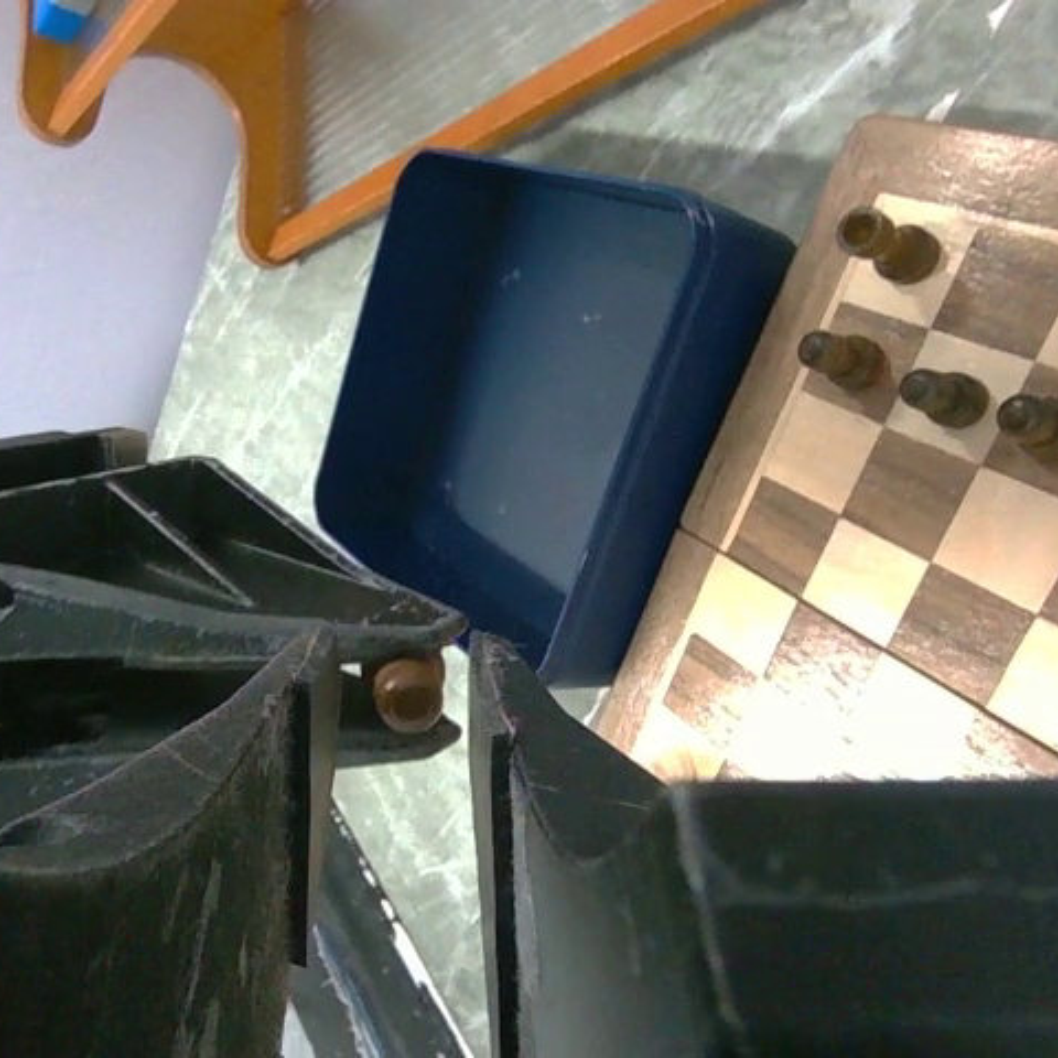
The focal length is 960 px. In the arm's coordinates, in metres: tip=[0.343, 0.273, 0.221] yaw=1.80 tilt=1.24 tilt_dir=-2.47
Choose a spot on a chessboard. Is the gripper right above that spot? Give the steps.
Chessboard: pixel (959, 605)
Spot straight below the gripper: (948, 654)
Offset right in the image ≈ 0.004 m
Offset up in the image ≈ 0.013 m
Image right, in the arm's axes = (cos(yaw), sin(yaw)) = (cos(1.80), sin(1.80)) = (-0.227, 0.974)
Image up, in the arm's axes = (-sin(yaw), cos(yaw)) = (-0.974, -0.227)
Move = offset right · image right + offset up · image up = 0.004 · (-0.227, 0.974) + 0.013 · (-0.974, -0.227) = (-0.014, 0.001) m
Target = tip + move = (0.343, 0.273) + (-0.014, 0.001) = (0.329, 0.274) m
Distance to move = √((-0.014)² + 0.001²) = 0.014 m
Lined up (within 0.02 m)? 0.014 < 0.02, so yes
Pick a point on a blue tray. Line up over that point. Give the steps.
Blue tray: pixel (571, 287)
Spot straight below the gripper: (948, 654)
Offset right in the image ≈ -0.158 m
Offset up in the image ≈ 0.163 m
Image right, in the arm's axes = (cos(yaw), sin(yaw)) = (cos(1.80), sin(1.80)) = (-0.227, 0.974)
Image up, in the arm's axes = (-sin(yaw), cos(yaw)) = (-0.974, -0.227)
Move = offset right · image right + offset up · image up = -0.158 · (-0.227, 0.974) + 0.163 · (-0.974, -0.227) = (-0.123, -0.191) m
Target = tip + move = (0.343, 0.273) + (-0.123, -0.191) = (0.220, 0.082) m
Distance to move = √((-0.123)² + (-0.191)²) = 0.227 m
Lined up before the move (within 0.02 m)? 0.227 ≥ 0.02, so no
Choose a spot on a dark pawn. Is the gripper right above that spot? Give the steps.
Dark pawn: pixel (948, 395)
Spot straight below the gripper: (948, 654)
Offset right in the image ≈ 0.014 m
Offset up in the image ≈ 0.068 m
Image right, in the arm's axes = (cos(yaw), sin(yaw)) = (cos(1.80), sin(1.80)) = (-0.227, 0.974)
Image up, in the arm's axes = (-sin(yaw), cos(yaw)) = (-0.974, -0.227)
Move = offset right · image right + offset up · image up = 0.014 · (-0.227, 0.974) + 0.068 · (-0.974, -0.227) = (-0.069, -0.002) m
Target = tip + move = (0.343, 0.273) + (-0.069, -0.002) = (0.274, 0.271) m
Distance to move = √((-0.069)² + (-0.002)²) = 0.069 m
Lined up (within 0.02 m)? 0.069 ≥ 0.02, so no
